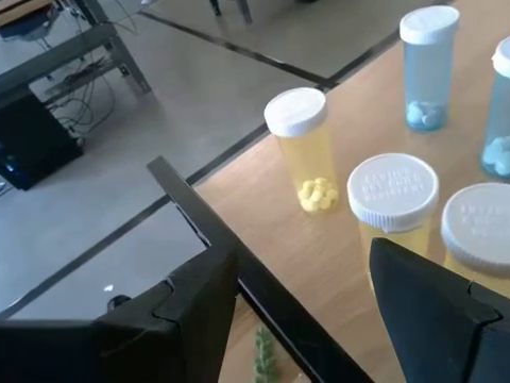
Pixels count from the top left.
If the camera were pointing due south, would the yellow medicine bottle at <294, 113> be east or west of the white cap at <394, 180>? east
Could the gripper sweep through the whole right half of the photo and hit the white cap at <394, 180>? yes
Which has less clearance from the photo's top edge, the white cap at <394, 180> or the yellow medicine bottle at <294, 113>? the yellow medicine bottle
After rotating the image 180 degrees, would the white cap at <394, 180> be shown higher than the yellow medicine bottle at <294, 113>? yes
